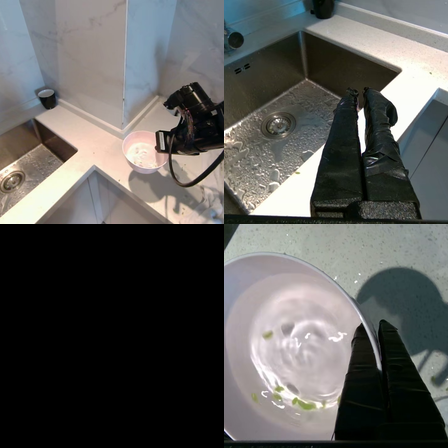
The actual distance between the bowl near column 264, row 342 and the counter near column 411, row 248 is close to 218 millimetres.
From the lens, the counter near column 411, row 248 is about 257 millimetres away.
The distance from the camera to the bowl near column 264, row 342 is 170 millimetres.
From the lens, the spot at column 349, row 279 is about 302 millimetres away.
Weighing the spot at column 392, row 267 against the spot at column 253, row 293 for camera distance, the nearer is the spot at column 253, row 293.
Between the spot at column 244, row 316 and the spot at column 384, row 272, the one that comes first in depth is the spot at column 244, row 316.
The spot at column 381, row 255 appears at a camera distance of 275 millimetres.
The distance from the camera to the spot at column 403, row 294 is 273 millimetres.
